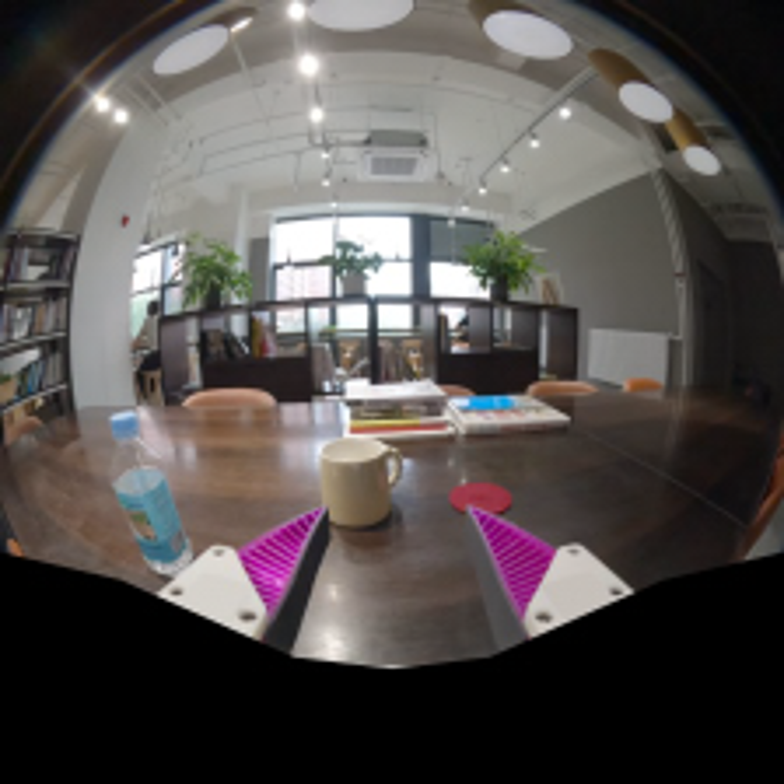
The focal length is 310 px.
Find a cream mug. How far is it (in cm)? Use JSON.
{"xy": [362, 481], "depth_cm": 33.5}
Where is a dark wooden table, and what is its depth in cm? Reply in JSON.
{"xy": [211, 474], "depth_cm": 45.8}
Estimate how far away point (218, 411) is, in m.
0.89
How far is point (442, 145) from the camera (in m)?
3.61
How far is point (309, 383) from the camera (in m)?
1.73
